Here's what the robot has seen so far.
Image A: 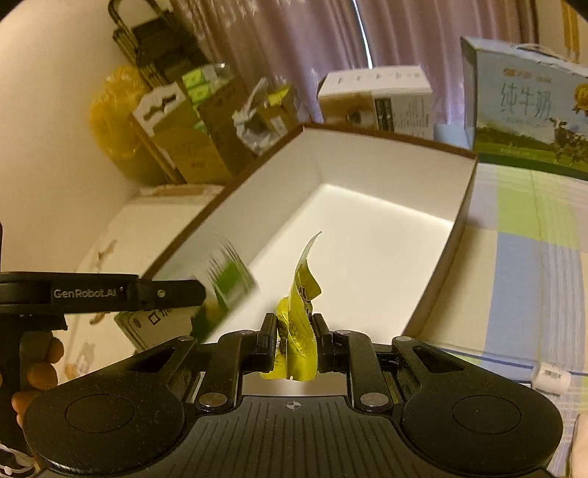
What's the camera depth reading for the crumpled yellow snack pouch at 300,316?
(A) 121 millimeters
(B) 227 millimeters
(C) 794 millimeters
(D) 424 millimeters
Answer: (A) 121 millimeters
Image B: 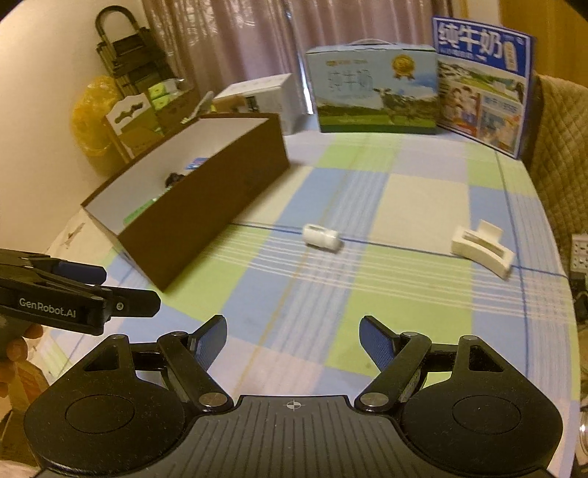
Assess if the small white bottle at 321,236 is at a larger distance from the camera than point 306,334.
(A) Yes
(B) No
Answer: (A) Yes
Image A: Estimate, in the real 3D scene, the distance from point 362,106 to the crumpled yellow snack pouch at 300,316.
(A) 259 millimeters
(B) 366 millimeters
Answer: (B) 366 millimeters
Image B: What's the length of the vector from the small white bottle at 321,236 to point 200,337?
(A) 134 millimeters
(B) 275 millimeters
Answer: (B) 275 millimeters
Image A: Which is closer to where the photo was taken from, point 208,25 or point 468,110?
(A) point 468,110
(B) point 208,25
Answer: (A) point 468,110
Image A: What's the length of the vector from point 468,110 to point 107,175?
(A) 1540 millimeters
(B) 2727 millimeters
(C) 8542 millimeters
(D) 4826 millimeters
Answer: (A) 1540 millimeters
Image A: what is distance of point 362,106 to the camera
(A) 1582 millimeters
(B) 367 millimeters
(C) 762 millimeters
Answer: (B) 367 millimeters
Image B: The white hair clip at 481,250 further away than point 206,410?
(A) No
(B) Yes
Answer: (B) Yes
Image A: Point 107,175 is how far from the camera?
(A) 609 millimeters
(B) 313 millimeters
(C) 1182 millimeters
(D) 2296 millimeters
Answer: (C) 1182 millimeters
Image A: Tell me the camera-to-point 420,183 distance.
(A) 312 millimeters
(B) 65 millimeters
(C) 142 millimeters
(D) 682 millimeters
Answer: (A) 312 millimeters
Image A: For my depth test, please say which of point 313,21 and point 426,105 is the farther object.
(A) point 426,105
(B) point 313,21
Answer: (B) point 313,21
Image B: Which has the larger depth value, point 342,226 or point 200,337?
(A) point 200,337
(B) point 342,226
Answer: (B) point 342,226
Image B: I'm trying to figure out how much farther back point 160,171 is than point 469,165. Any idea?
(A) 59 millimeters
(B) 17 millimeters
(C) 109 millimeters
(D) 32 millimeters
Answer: (C) 109 millimeters
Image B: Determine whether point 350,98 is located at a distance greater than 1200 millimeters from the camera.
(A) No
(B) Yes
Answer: (A) No
